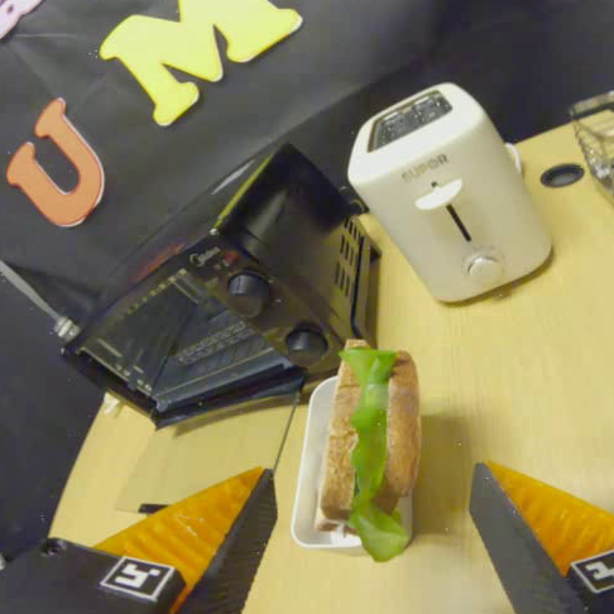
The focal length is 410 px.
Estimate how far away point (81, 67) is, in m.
0.540
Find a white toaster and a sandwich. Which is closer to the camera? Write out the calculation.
White toaster: at (436, 181), depth ≈ 24.9 cm
Sandwich: at (375, 430), depth ≈ 15.2 cm
Compare the depths: 15.2 < 24.9
Closer to the camera: sandwich
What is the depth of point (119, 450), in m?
0.578
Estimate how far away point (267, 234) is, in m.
0.293
